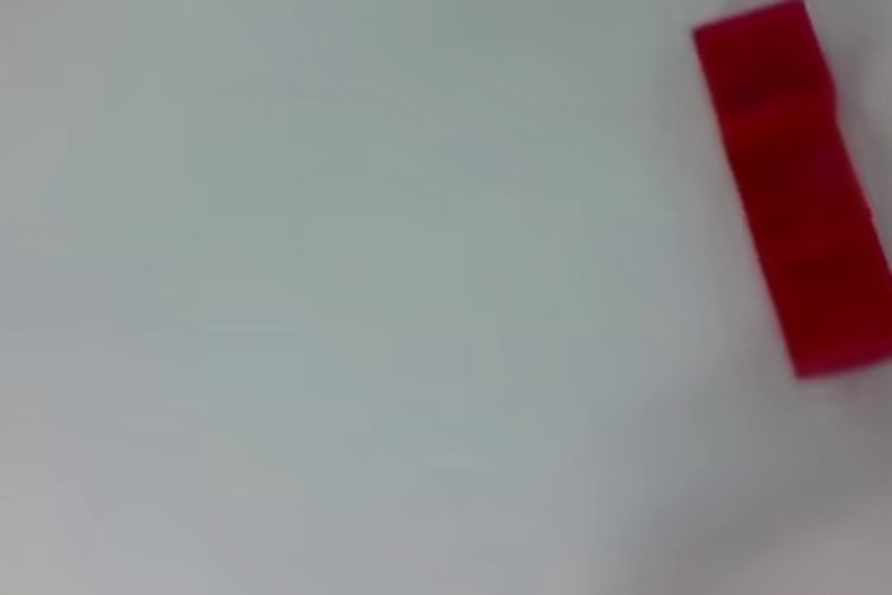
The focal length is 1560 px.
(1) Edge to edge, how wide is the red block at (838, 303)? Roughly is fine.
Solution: 15mm
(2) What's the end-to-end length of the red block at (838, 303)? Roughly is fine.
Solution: 50mm
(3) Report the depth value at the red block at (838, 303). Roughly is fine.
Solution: 206mm
